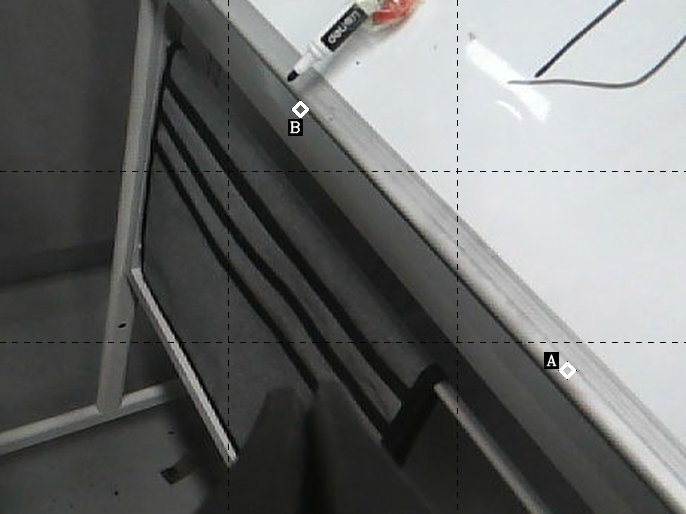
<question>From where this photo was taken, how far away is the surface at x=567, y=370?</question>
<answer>around 32.1 cm</answer>
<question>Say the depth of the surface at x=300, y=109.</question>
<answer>around 46.3 cm</answer>
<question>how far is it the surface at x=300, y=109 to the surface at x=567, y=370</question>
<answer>around 23.7 cm</answer>
